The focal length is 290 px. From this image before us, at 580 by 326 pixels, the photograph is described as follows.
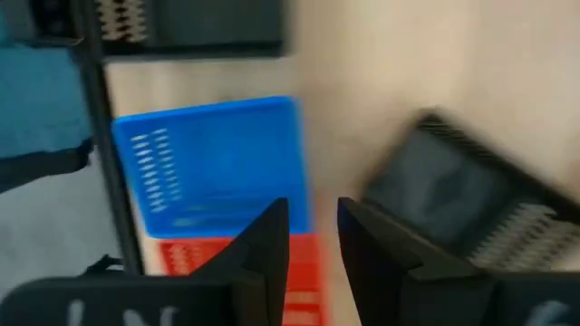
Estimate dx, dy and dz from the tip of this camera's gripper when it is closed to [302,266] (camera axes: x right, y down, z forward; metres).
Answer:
(0.002, 0.083, 0.181)

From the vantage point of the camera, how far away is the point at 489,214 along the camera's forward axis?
0.270 metres

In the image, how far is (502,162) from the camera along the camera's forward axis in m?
0.236

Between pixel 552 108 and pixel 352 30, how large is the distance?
17.6cm

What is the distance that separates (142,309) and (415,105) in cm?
26.3

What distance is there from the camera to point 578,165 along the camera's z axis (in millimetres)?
248

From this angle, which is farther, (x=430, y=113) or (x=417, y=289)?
(x=430, y=113)

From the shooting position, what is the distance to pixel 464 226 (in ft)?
0.911

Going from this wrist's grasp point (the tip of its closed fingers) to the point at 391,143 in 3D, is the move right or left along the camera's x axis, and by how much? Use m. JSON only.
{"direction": "right", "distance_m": 0.082}

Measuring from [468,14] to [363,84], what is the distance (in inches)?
3.69

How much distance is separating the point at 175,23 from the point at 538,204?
1.192 feet

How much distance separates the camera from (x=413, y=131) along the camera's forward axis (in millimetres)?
259

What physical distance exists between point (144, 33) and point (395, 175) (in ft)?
0.856

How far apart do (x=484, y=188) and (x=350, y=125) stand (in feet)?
0.441

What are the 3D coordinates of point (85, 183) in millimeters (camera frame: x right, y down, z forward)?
(-791, 73, 1129)

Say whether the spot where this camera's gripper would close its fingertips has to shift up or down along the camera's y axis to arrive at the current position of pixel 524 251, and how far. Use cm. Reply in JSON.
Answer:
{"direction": "down", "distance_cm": 5.9}

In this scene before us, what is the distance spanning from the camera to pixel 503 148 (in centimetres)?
25.4

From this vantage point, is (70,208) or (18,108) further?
(70,208)

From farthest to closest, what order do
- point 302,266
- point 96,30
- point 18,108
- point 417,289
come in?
point 18,108 → point 302,266 → point 96,30 → point 417,289

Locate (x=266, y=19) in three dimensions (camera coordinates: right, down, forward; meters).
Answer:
(-0.020, -0.124, 0.251)

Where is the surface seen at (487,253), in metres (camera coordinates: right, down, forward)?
(0.190, 0.085, 0.280)

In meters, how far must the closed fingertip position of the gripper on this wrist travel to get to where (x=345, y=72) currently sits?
0.181

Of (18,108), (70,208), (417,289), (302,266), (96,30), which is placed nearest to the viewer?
(417,289)

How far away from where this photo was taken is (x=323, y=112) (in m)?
0.269

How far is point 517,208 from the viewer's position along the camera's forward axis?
0.264 m

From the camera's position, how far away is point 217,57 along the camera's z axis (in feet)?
0.756

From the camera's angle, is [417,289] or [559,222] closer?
[417,289]
